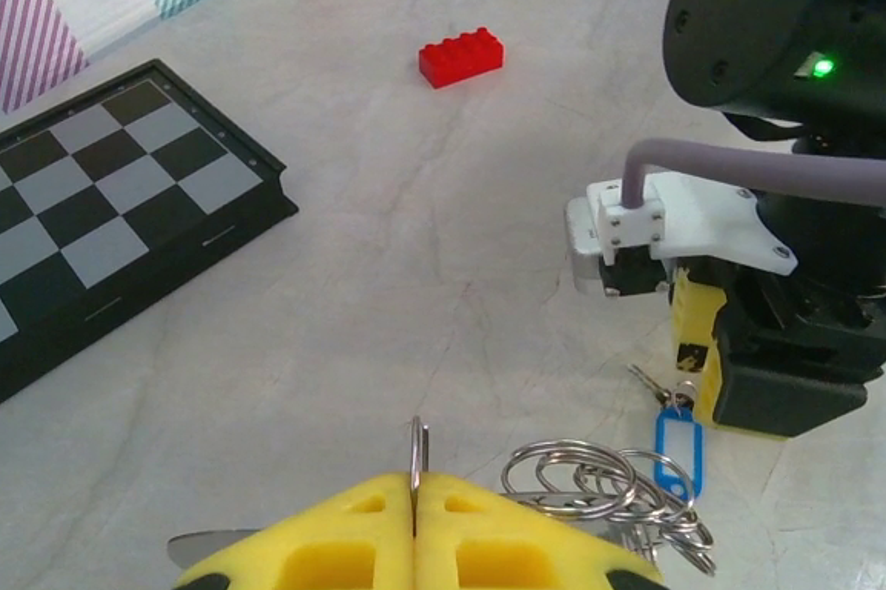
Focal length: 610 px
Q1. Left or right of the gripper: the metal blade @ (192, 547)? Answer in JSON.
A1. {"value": "left"}

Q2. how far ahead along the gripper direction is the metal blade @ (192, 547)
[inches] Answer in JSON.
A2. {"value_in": 5.3}

